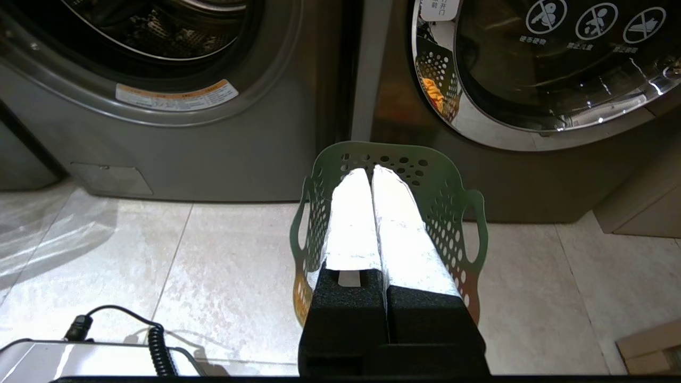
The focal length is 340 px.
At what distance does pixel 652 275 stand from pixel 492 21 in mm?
833

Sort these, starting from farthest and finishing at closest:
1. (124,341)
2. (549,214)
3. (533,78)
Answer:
(549,214)
(124,341)
(533,78)

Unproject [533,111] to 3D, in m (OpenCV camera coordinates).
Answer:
(0.376, -0.154, 0.677)

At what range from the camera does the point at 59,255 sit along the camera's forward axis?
84.8 cm

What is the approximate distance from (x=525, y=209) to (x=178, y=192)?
3.010 ft

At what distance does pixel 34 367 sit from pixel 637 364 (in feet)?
3.569

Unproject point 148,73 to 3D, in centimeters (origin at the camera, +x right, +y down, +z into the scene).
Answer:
(-40.1, -24.2, 70.8)

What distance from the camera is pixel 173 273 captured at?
32.96 inches

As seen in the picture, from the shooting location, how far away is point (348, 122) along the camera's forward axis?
30.15 inches

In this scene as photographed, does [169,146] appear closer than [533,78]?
No

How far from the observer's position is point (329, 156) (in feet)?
2.297

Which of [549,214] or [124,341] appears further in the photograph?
[549,214]

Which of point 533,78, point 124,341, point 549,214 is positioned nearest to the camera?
point 533,78

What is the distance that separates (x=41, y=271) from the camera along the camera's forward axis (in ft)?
2.691

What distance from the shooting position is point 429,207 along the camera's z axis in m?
0.779

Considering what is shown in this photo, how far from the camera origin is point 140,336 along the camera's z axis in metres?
0.747

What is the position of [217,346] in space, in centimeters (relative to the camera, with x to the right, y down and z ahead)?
(-27.3, 33.9, 74.5)

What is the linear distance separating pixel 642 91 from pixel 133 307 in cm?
113.0

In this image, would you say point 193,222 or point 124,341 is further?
point 193,222

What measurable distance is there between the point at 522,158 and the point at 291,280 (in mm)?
601

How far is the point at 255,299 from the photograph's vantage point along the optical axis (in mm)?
811

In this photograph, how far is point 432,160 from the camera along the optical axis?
71.2 centimetres

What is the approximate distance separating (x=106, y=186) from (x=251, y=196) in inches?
14.81
